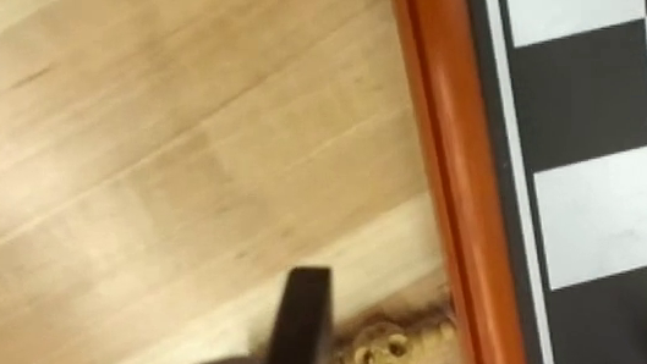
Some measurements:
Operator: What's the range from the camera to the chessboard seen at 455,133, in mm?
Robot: 261 mm
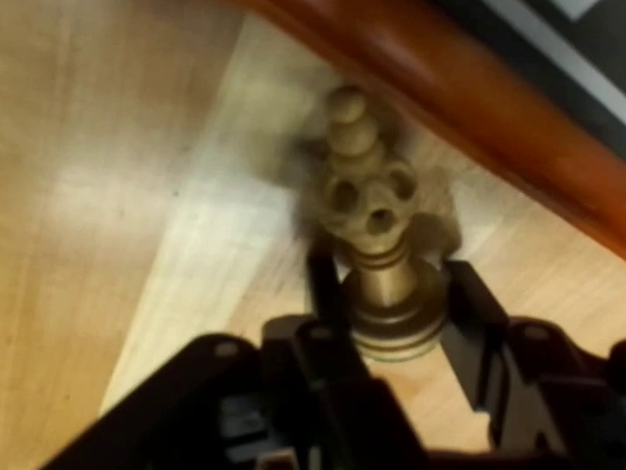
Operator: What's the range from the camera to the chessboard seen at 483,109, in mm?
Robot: 112 mm
